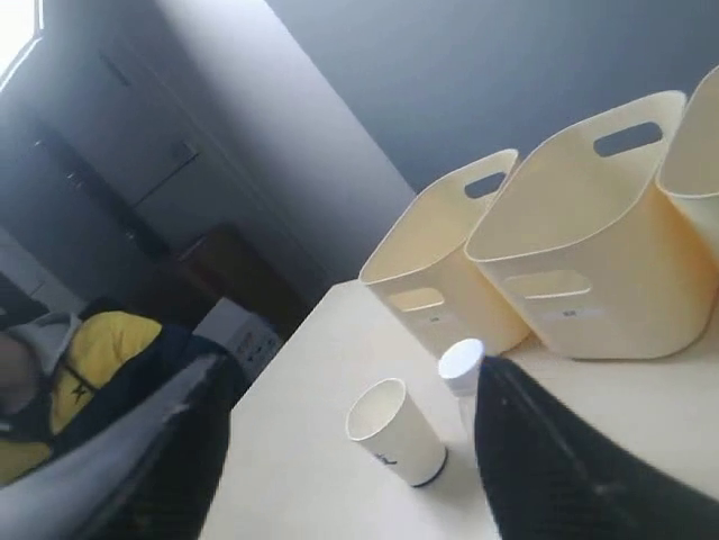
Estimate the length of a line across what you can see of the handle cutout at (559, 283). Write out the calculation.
True size ≈ 7.4 cm
Edges: (509, 289), (589, 280)
Size in pixels = √((589 - 509)² + (289 - 280)²) = 81 px
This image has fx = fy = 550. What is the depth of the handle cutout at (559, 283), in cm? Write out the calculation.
Depth = focal length × true size / size in pixels = 550 × 7.4 / 81 = 50.2 cm
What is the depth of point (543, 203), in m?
0.64
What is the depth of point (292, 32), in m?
1.19
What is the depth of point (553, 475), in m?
0.08
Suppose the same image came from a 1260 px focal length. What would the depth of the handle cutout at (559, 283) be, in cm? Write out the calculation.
Depth = focal length × true size / size in pixels = 1260 × 7.4 / 81 = 115.1 cm
